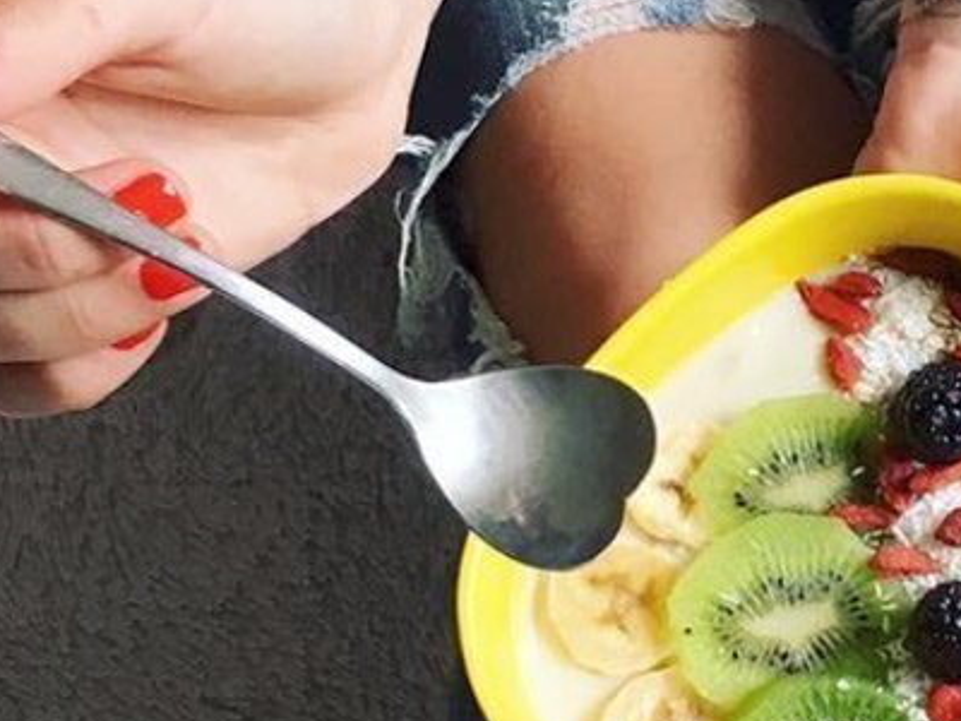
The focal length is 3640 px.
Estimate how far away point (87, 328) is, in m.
0.690
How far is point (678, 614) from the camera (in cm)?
72.3
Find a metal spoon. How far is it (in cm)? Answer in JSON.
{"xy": [460, 428], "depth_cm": 70.4}
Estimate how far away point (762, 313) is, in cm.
73.3
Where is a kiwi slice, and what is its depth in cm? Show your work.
Location: (782, 606)
Opposite edges: (666, 626), (887, 590)
Span in pixels = √((887 - 666)² + (626 - 590)²) = 224 px
Actual span ≈ 4.5 cm
Distance from the camera = focal length · actual span / span in pixels = 3640 · 4.5 / 224 = 73.1 cm
